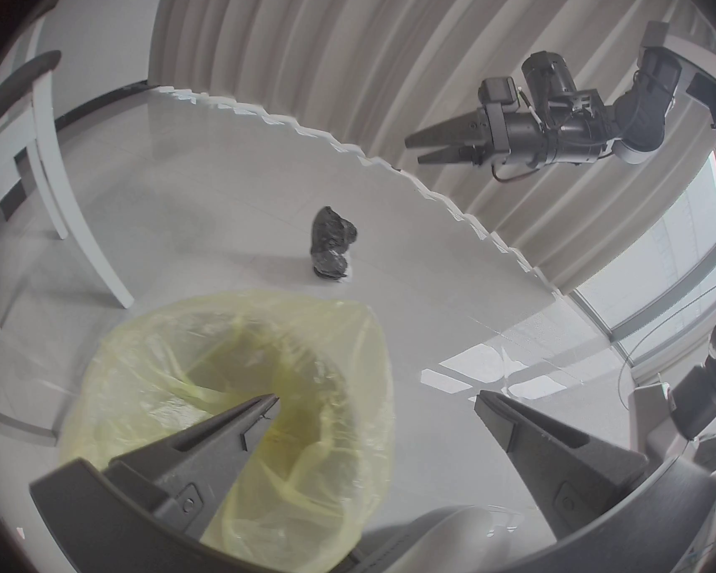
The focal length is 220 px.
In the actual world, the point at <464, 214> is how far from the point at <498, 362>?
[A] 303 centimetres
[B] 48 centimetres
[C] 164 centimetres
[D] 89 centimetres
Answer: [D] 89 centimetres
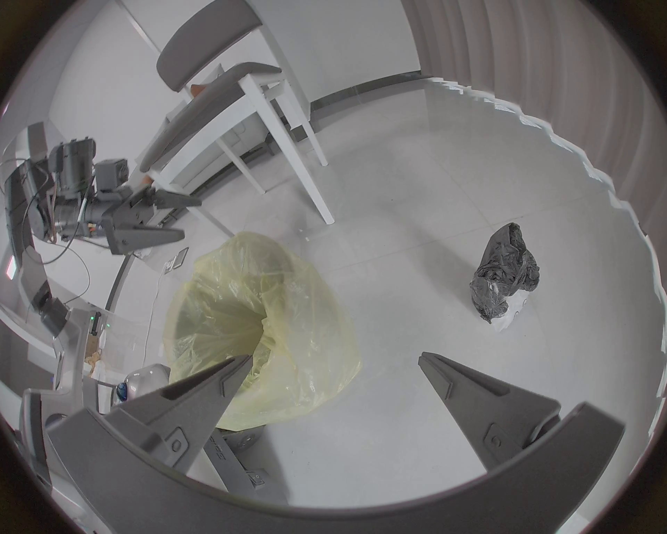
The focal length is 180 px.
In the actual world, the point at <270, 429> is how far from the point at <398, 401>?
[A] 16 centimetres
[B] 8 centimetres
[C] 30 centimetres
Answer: [C] 30 centimetres
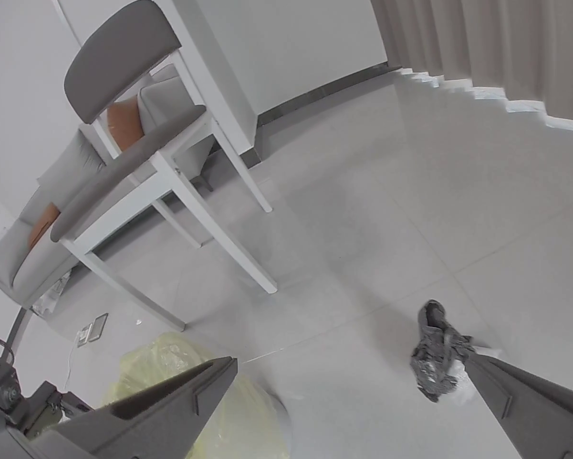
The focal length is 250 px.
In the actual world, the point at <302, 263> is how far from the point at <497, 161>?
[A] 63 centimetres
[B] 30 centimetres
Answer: [A] 63 centimetres
